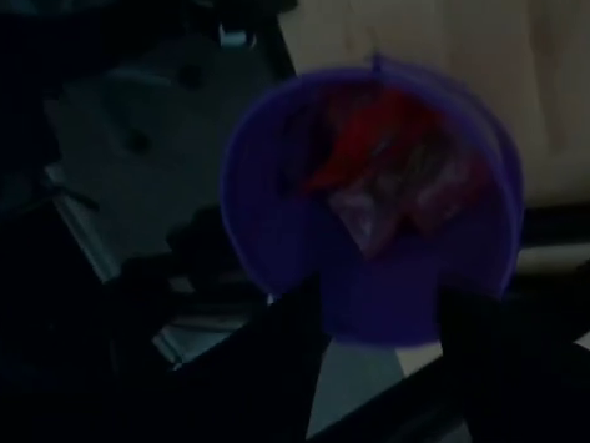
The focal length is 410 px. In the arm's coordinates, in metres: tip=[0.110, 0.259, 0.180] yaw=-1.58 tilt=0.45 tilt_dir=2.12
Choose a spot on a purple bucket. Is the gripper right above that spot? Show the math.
Purple bucket: at (373, 195)
Going straight down, the gripper lands at: (475, 97)
Gap right in the picture ≈ -0.048 m
Gap up in the picture ≈ -0.055 m
Picture right, in the arm's axes = (cos(yaw), sin(yaw)) = (cos(-1.58), sin(-1.58)) = (-0.009, -1.000)
Picture up, in the arm's axes = (-sin(yaw), cos(yaw)) = (1.000, -0.009)
Move = gap right × picture right + gap up × picture up = -0.048 × (-0.009, -1.000) + (-0.055) × (1.000, -0.009) = (-0.055, 0.048) m
Goal = tip + move = (0.110, 0.259) + (-0.055, 0.048) = (0.055, 0.307) m
Distance to move = √((-0.055)² + 0.048²) = 0.073 m
Lined up (within 0.02 m)? 0.073 ≥ 0.02, so no
